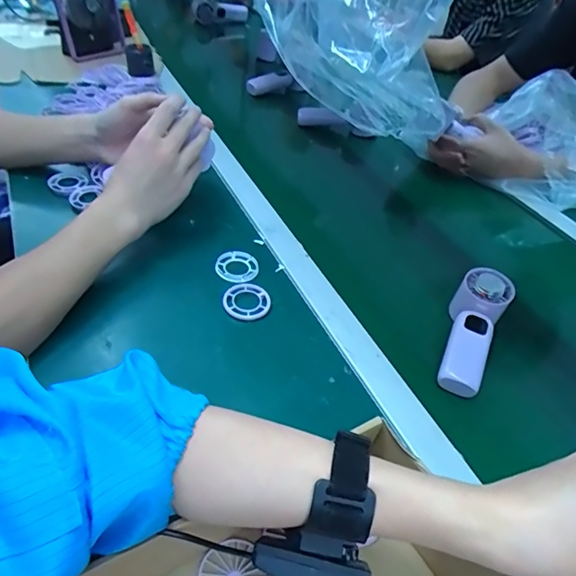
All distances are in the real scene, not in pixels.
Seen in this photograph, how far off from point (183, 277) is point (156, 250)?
7.8 cm

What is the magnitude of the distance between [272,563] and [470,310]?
0.364 m

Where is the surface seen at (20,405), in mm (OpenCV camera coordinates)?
(-131, 57, 222)

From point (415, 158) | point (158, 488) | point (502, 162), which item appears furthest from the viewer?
point (415, 158)

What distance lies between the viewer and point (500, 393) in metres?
1.219

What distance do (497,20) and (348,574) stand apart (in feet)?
4.483

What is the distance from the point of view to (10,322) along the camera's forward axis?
1.361 ft

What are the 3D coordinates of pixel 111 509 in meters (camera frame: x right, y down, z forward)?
(-0.086, 0.107, 0.221)

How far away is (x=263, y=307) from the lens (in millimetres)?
535

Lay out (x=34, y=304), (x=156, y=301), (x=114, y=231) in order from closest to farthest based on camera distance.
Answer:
(x=34, y=304) < (x=114, y=231) < (x=156, y=301)

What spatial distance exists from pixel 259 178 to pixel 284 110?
18.8 cm

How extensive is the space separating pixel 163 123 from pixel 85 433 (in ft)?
1.367

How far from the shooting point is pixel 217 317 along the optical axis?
534 mm

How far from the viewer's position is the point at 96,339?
47.0 cm

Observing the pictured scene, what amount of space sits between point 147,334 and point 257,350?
0.122 meters

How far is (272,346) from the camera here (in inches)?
19.85

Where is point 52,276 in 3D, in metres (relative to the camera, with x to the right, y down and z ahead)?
(-0.224, -0.011, 0.437)

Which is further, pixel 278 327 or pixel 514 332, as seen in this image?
pixel 514 332

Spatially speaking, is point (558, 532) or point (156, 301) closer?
point (558, 532)

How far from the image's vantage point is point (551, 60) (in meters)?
1.006

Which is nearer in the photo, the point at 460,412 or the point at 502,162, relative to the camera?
the point at 502,162

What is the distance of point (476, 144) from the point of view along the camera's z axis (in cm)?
79.4

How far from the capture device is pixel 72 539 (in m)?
0.202
